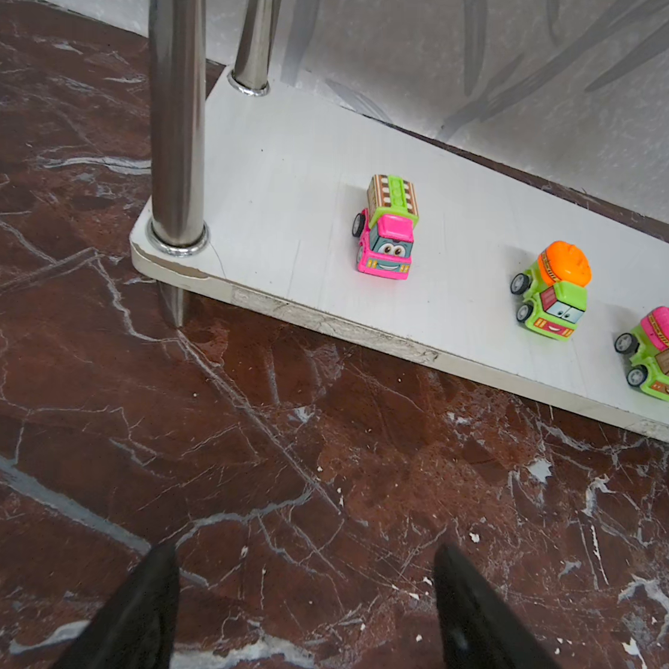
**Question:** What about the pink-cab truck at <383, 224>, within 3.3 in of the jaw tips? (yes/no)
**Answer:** No

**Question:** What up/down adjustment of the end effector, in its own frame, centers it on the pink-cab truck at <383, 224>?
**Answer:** 1.6 in up

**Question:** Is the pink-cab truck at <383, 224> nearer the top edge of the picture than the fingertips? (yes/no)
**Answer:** Yes

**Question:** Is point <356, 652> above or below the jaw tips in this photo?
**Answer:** Below

